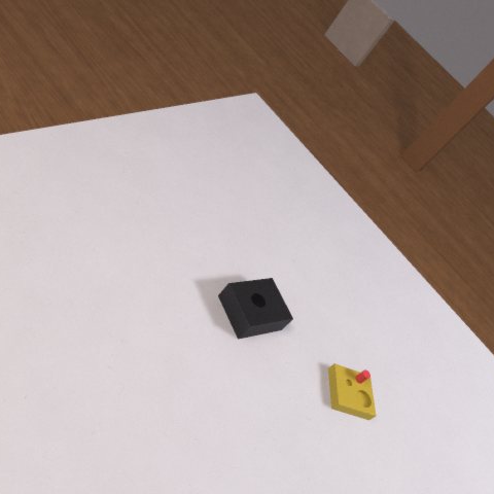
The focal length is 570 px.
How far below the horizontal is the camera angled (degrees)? ~40°
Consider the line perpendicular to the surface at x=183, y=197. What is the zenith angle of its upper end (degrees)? ~0°
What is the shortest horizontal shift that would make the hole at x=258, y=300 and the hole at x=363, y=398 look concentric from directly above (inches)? ~7.5 in
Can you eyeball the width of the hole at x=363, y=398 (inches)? ~1.0 in
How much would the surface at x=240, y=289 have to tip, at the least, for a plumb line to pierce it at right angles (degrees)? ~0°
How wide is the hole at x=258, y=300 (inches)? ~0.9 in
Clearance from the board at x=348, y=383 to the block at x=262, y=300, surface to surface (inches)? ~3.2 in
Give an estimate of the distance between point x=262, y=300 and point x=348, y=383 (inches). ~6.3 in
